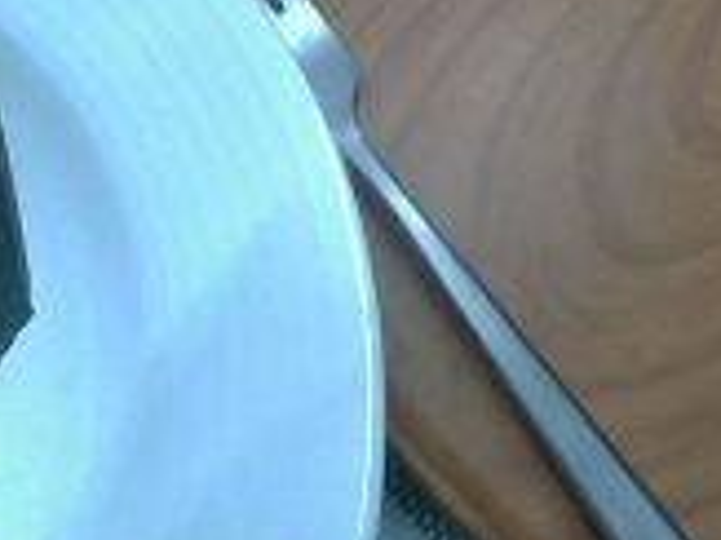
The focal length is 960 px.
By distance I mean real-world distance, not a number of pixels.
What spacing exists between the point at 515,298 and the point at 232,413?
5.7 centimetres

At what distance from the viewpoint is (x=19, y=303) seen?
88 mm

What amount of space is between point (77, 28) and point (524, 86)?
7.9cm

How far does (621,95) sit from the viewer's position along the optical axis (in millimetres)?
176

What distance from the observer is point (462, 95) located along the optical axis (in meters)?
0.175

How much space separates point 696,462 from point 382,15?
0.320ft

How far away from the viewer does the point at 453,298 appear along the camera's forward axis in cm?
15.7

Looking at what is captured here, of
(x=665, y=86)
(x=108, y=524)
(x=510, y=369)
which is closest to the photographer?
(x=108, y=524)

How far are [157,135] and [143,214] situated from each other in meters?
0.012

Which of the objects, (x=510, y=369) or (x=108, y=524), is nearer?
(x=108, y=524)

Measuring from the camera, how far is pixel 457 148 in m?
0.171

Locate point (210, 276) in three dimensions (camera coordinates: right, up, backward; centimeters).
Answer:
(-2.0, -0.1, -13.4)

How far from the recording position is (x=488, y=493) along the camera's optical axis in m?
0.148

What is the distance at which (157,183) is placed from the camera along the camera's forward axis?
0.139 metres

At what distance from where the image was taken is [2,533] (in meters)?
0.143

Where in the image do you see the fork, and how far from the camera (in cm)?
[475, 320], 15.6 cm

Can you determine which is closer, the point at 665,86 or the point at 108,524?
the point at 108,524

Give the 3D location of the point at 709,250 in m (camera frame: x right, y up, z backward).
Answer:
(0.062, 0.004, -0.166)
